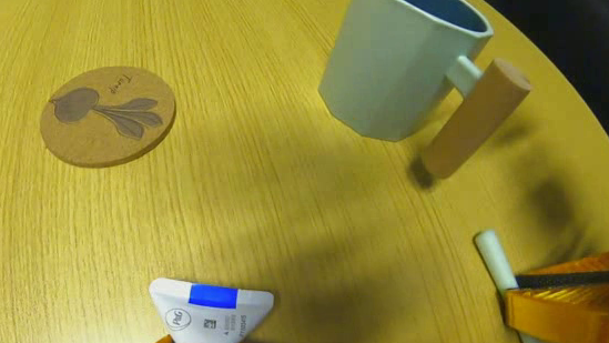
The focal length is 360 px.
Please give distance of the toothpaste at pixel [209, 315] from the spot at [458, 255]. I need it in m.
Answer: 0.154
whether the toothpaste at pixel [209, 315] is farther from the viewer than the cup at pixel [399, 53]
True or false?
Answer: False.
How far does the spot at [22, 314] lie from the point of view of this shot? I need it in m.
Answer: 0.105
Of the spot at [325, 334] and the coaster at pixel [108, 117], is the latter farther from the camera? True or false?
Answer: True.
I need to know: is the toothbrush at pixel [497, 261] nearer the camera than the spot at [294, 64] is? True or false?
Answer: True.
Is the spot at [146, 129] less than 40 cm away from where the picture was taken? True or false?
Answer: True.
